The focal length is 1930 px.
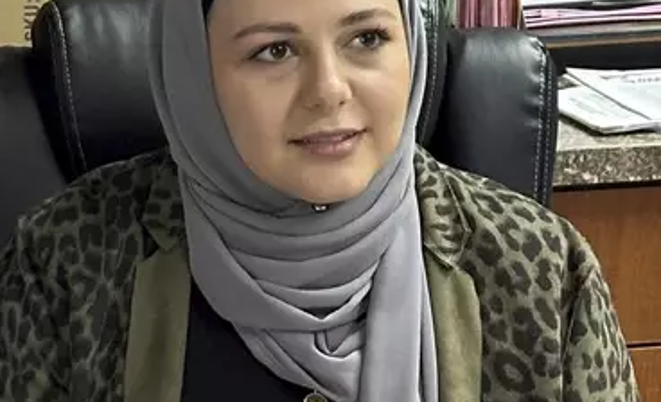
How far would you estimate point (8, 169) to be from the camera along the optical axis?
5.99ft

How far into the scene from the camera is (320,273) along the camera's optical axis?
64.8 inches

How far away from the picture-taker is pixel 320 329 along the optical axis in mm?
1640

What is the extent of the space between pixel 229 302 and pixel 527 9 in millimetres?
1096

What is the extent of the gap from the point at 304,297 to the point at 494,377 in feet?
0.59

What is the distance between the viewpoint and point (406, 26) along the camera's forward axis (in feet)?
5.41

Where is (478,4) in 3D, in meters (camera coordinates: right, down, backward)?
(0.19, -0.25, -2.49)

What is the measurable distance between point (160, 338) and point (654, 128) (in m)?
0.94

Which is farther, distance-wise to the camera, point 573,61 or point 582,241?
point 573,61

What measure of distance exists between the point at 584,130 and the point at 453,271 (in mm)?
768

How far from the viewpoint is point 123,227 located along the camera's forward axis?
1689 millimetres

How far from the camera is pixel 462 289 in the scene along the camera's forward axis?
66.1 inches

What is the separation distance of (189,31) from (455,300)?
327 millimetres

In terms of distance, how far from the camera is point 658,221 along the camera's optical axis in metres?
2.40

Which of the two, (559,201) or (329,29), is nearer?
(329,29)

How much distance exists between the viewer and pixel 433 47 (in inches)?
75.1

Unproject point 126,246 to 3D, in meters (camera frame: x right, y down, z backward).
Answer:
(-0.18, 0.04, -1.68)

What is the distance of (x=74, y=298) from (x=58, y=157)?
9.1 inches

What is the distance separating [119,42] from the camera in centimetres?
185

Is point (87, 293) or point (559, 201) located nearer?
point (87, 293)

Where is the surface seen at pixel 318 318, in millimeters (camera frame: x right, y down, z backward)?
(-10, 100, -1640)
